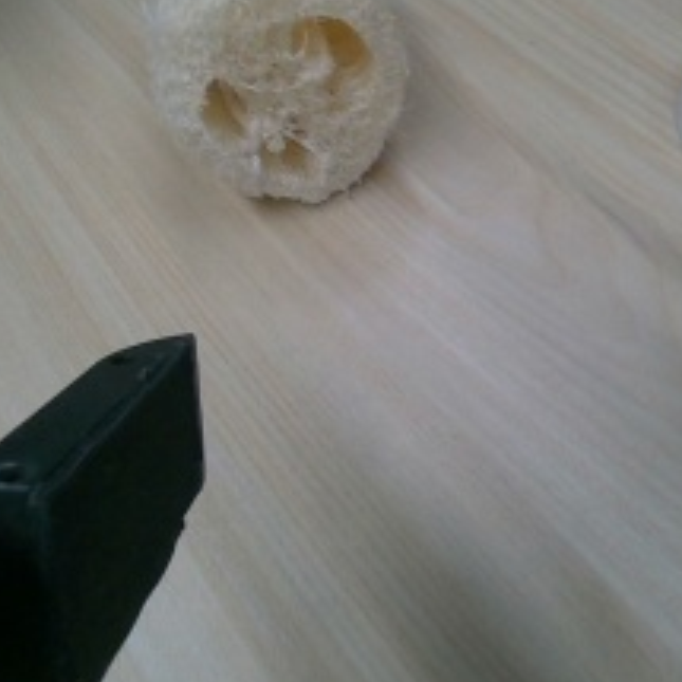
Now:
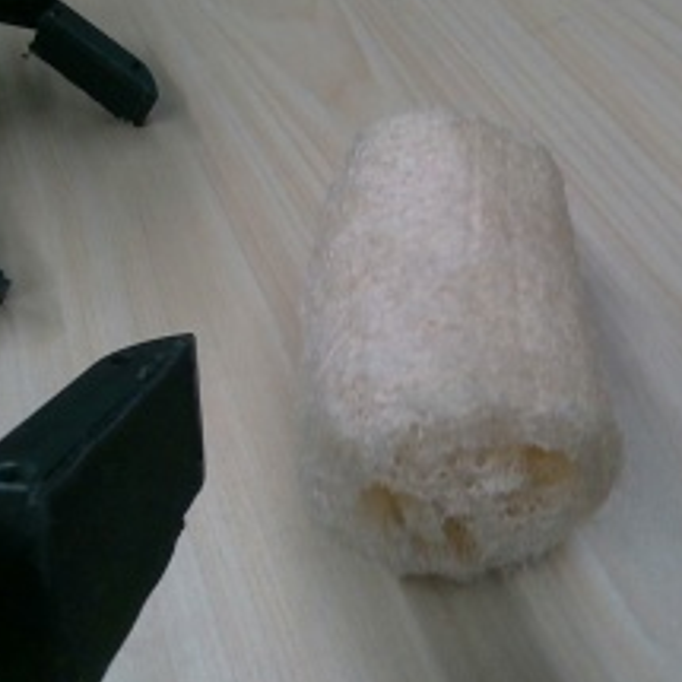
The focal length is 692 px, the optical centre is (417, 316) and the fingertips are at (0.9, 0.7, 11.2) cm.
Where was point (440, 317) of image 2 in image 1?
out of view
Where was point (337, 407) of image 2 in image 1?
[174, 13]
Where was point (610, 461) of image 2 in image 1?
[394, 41]
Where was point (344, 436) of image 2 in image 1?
[181, 29]
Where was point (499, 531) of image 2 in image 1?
[327, 136]
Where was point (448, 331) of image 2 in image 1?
out of view
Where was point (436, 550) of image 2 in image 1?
[282, 162]
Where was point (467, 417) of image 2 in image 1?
out of view
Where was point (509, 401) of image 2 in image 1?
out of view
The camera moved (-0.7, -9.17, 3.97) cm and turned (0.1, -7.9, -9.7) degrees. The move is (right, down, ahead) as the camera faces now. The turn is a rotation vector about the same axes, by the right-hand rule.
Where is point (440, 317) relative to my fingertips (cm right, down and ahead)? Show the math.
In image 1: out of view, so can't triangulate
Depth ~ 12.4 cm
Right of the camera = (x - centre x) * depth / focal length = (440 - 417) * 12.4 / 692 = 0.4 cm
Down from the camera = (y - centre y) * depth / focal length = (317 - 316) * 12.4 / 692 = 0.0 cm
From the fingertips = (right, down, depth) - fingertips = (0.4, 0.0, 12.4) - (0.9, 0.7, 11.2) = (-0.5, -0.7, 1.2) cm
Between the fingers? maybe
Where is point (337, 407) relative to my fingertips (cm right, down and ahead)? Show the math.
In image 1: (174, 13)
Lens distortion: small
Without the rotation = (174, 13) rotated by (-0.1, 7.9, 9.7) degrees = (328, -3)
Shift in y = -3 - 407 = -410 px
Pixels from centre = -3 - 316 = -319 px
Depth = (focal length * move down - pixels from centre * move ahead) / shift = (692 * (-9.17) - (-319) * 3.97) / (-410) = (-6345.64 - (-1266.43)) / (-410) = -5079.21 / (-410) = 12.4 cm
Right of the camera = (x - centre x) * depth / focal length = (337 - 417) * 12.4 / 692 = -1.4 cm
Down from the camera = (y - centre y) * depth / focal length = (407 - 316) * 12.4 / 692 = 1.6 cm
From the fingertips = (right, down, depth) - fingertips = (-1.4, 1.6, 12.4) - (0.9, 0.7, 11.2) = (-2.3, 0.9, 1.2) cm
Between the fingers? maybe
